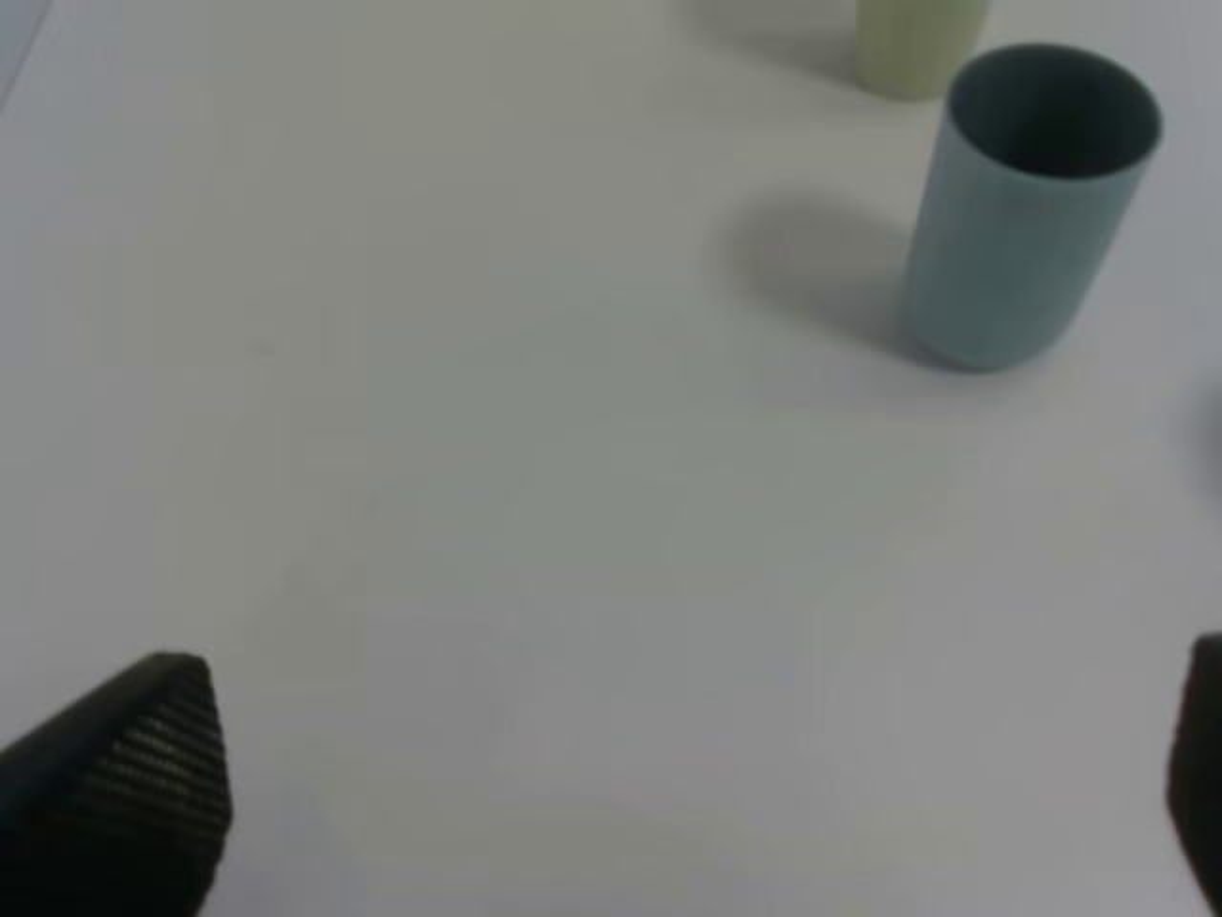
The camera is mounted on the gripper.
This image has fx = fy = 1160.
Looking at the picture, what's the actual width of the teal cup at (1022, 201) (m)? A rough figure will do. 0.07 meters
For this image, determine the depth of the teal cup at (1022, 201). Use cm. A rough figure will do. 38 centimeters
